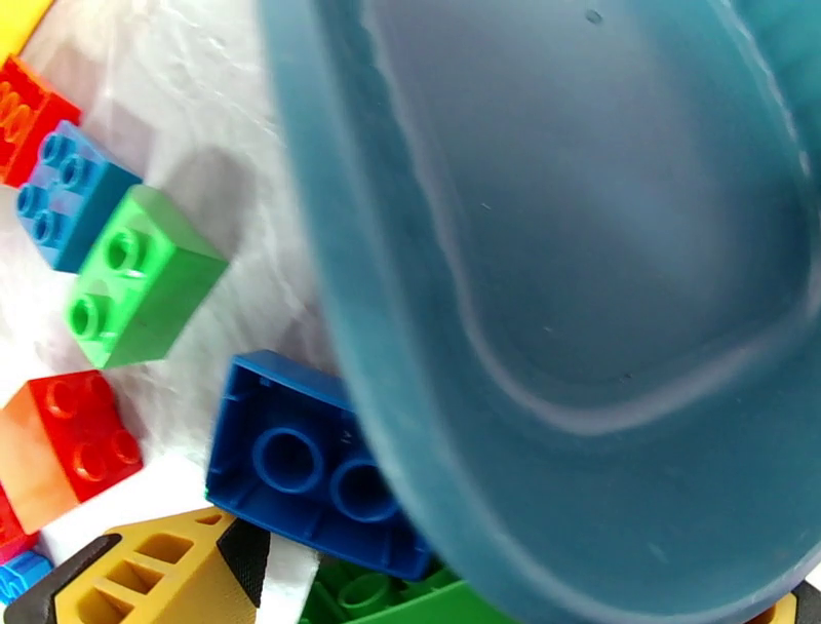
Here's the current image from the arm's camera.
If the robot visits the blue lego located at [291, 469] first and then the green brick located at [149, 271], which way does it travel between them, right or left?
left

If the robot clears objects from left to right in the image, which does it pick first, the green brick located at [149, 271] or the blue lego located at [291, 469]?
the green brick

